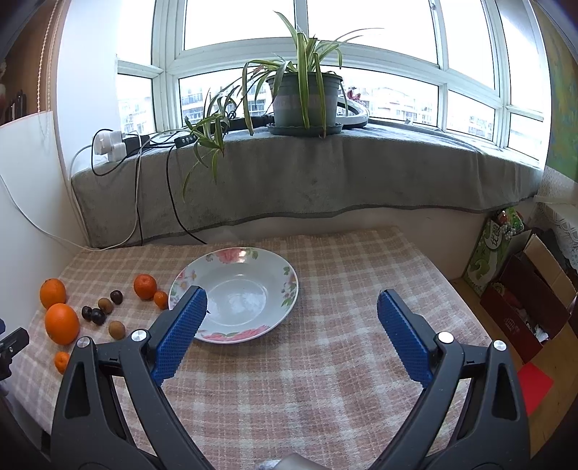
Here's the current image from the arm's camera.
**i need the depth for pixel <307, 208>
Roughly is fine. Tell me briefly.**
It's 40 cm away.

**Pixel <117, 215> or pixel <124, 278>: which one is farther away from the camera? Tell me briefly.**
That would be pixel <117, 215>.

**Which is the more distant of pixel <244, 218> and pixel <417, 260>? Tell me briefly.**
Farther: pixel <244, 218>

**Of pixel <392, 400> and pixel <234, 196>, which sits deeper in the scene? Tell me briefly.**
The farther one is pixel <234, 196>.

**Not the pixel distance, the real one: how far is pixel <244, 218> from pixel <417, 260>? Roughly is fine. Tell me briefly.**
Close to 34 cm.

